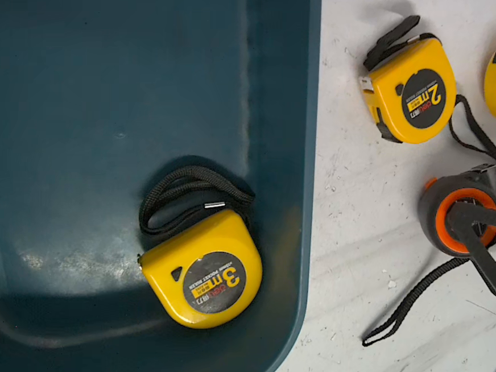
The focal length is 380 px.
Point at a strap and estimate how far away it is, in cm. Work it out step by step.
Position in the image: (193, 178)
Opposite edges: (140, 209), (243, 190)
Size in pixels = sqrt((243 - 140)^2 + (209 - 190)^2) = 105 px
Actual size: about 5.7 cm
Distance from the camera = focal length * actual size / size in pixels = 380 * 5.7 / 105 = 20.6 cm
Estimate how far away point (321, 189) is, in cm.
26.3
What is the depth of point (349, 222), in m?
0.281
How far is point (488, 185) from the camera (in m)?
0.287
